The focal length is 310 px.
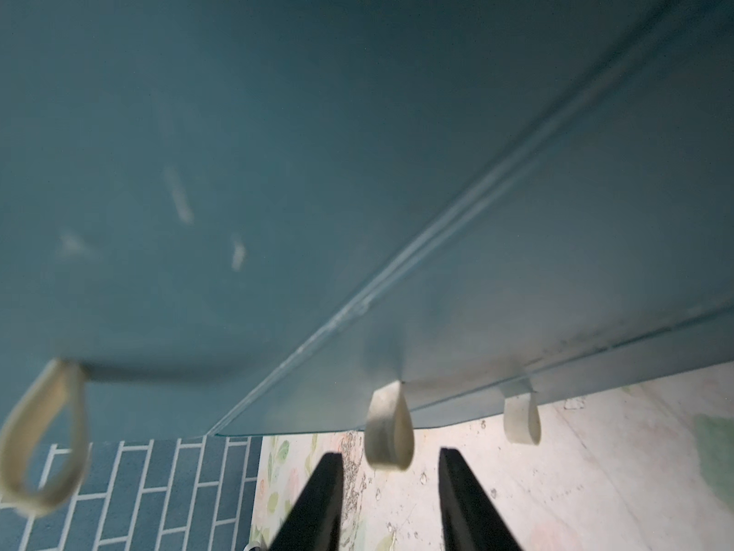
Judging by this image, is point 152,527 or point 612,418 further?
point 152,527

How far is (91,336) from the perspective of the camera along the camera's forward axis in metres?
0.05

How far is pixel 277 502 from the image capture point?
45.4 cm

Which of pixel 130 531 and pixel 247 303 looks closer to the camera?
pixel 247 303

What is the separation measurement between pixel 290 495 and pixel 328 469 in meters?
0.42

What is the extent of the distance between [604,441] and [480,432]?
71 millimetres

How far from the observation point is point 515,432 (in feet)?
0.41

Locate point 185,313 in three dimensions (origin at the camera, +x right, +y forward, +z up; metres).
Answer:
(-0.028, 0.048, -0.005)

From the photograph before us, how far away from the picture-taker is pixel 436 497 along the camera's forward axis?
0.690ft

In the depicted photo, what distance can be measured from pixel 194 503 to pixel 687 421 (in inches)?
28.47

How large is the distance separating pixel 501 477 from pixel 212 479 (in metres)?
0.62

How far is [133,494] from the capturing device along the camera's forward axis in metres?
0.54

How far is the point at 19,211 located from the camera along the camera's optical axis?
0.04 metres

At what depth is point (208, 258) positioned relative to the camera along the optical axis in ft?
0.14

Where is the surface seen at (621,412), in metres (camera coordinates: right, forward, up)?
(0.115, 0.133, -0.058)

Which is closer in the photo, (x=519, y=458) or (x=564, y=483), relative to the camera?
(x=564, y=483)

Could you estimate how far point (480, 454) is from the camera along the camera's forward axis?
189 millimetres
